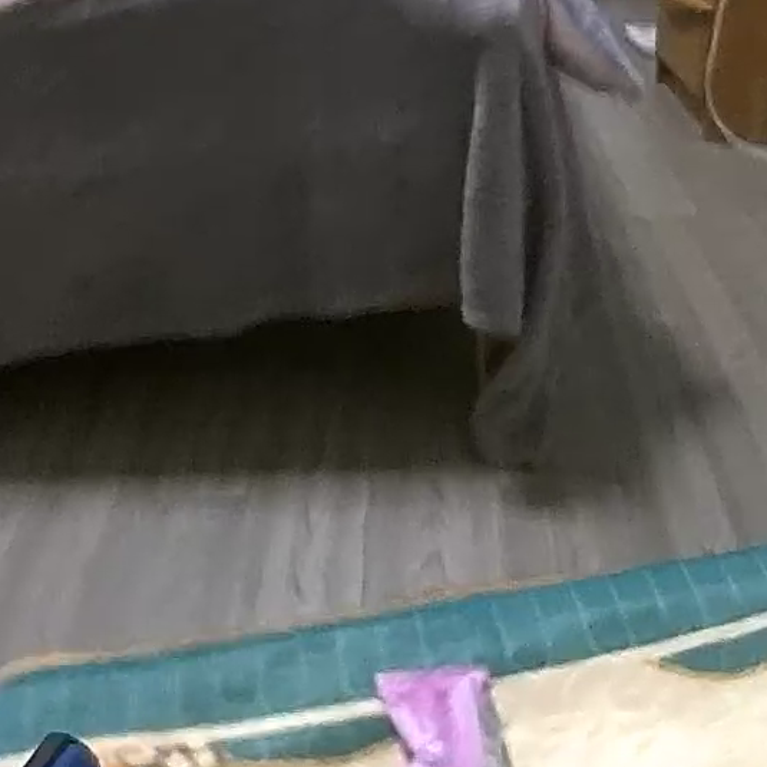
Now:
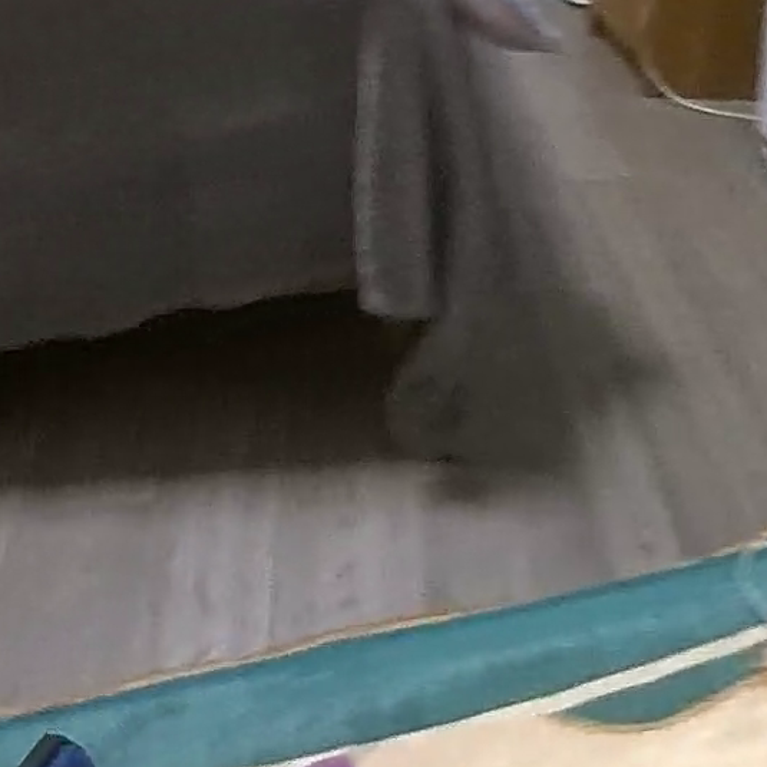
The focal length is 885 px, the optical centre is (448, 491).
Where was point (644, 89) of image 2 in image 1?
[708, 133]
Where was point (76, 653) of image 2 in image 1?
[173, 628]
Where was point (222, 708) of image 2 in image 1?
[362, 646]
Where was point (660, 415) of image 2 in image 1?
[723, 436]
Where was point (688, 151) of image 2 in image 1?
[751, 195]
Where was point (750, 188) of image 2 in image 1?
out of view
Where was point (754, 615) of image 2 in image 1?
out of view
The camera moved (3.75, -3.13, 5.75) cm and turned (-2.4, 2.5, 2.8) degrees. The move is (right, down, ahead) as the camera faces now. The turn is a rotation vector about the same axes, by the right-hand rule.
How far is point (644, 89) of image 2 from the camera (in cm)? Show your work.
Match in image 1: (708, 133)
Lens distortion: too large to triangulate
Depth by eye ≈ 152.6 cm
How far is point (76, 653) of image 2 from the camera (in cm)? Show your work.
Match in image 1: (173, 628)
Lens distortion: too large to triangulate
Depth by eye ≈ 65.7 cm
